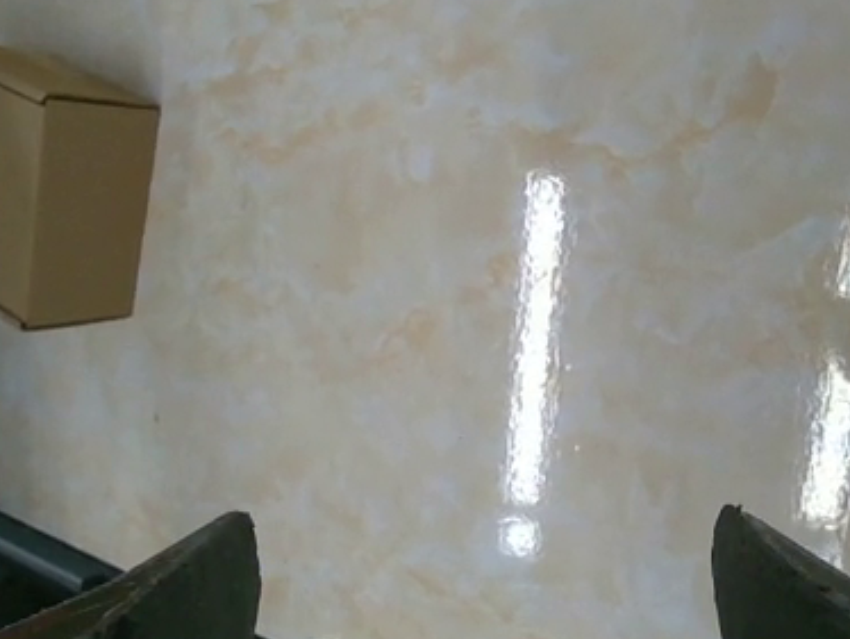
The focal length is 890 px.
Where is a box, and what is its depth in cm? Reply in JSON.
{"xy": [35, 212], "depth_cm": 40.0}
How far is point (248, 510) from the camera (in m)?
0.450
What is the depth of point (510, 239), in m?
0.342
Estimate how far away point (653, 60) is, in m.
0.300
